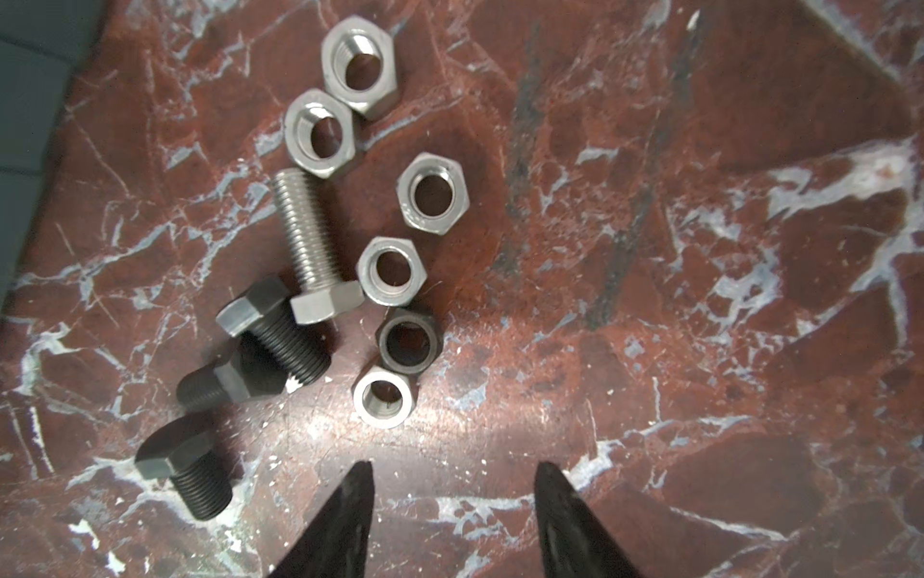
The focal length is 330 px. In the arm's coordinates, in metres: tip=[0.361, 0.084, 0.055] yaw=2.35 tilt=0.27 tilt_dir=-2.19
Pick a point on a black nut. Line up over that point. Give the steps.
Black nut: at (407, 340)
Spot straight below the gripper: (451, 391)
Gap right in the picture: about -0.018 m
Gap up in the picture: about 0.022 m
Picture right, in the arm's axes = (cos(yaw), sin(yaw)) = (cos(2.35), sin(2.35)) = (-0.703, 0.711)
Picture up, in the arm's axes = (-sin(yaw), cos(yaw)) = (-0.711, -0.703)
Move = gap right * picture right + gap up * picture up = -0.018 * (-0.703, 0.711) + 0.022 * (-0.711, -0.703) = (-0.003, -0.028) m
New position = tip + move = (0.361, 0.084) + (-0.003, -0.028) = (0.358, 0.056) m
Length of the move = sqrt((-0.003)^2 + (-0.028)^2) = 0.028 m
Lined up already (within 0.02 m)? 0.028 >= 0.02, so no
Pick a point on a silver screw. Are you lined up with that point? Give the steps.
Silver screw: at (307, 235)
Spot straight below the gripper: (451, 391)
Gap right in the picture: about -0.050 m
Gap up in the picture: about 0.063 m
Picture right, in the arm's axes = (cos(yaw), sin(yaw)) = (cos(2.35), sin(2.35)) = (-0.703, 0.711)
Picture up, in the arm's axes = (-sin(yaw), cos(yaw)) = (-0.711, -0.703)
Move = gap right * picture right + gap up * picture up = -0.050 * (-0.703, 0.711) + 0.063 * (-0.711, -0.703) = (-0.010, -0.080) m
New position = tip + move = (0.361, 0.084) + (-0.010, -0.080) = (0.351, 0.004) m
Length of the move = sqrt((-0.010)^2 + (-0.080)^2) = 0.081 m
Lined up (within 0.02 m)? 0.081 >= 0.02, so no
